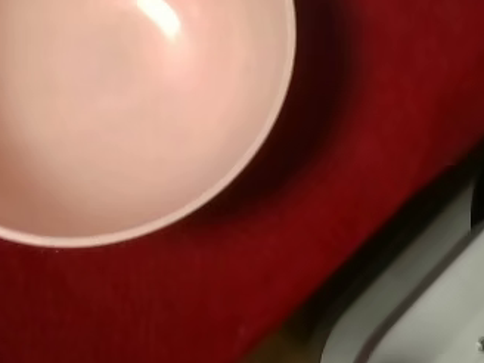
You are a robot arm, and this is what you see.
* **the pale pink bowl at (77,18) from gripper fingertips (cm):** 26.9
